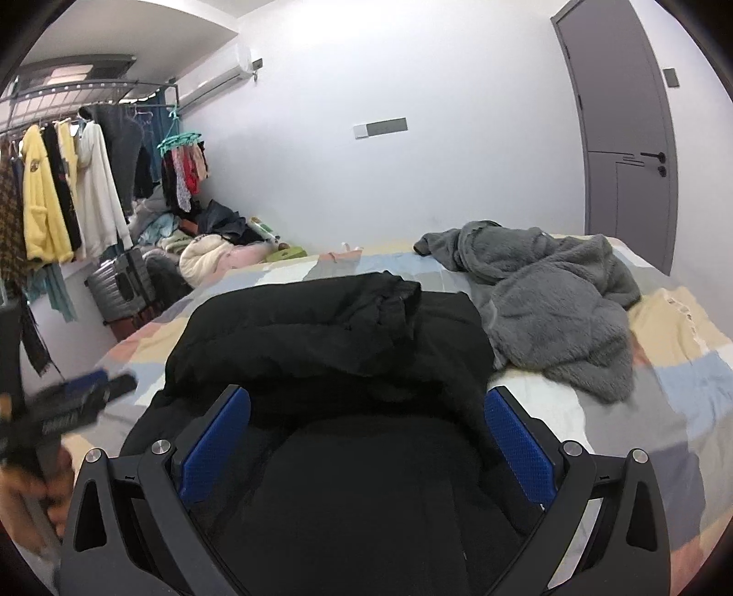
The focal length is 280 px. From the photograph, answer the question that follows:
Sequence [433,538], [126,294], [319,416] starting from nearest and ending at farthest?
[433,538] < [319,416] < [126,294]

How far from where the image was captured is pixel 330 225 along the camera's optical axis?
1.759m

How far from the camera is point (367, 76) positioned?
1.256 metres

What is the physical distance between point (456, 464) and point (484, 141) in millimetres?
1670

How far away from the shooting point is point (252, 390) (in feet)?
0.955

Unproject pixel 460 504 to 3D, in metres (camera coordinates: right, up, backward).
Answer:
(0.079, -0.162, -0.179)

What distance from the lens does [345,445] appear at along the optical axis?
25.1 centimetres

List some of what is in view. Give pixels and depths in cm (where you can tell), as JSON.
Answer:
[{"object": "grey fleece", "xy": [550, 302], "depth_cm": 33.3}, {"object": "clothes rack", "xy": [69, 192]}]

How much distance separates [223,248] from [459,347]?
1680 millimetres

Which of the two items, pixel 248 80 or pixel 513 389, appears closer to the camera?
pixel 513 389

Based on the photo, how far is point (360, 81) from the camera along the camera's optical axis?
1279 millimetres

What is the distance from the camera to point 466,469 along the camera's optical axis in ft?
0.681

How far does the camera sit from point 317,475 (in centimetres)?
22.1

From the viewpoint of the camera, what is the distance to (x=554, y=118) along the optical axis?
1109 mm

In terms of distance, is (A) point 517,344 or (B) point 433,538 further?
(A) point 517,344

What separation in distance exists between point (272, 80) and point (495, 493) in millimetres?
2112

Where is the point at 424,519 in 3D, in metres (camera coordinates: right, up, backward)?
(0.048, -0.167, -0.171)
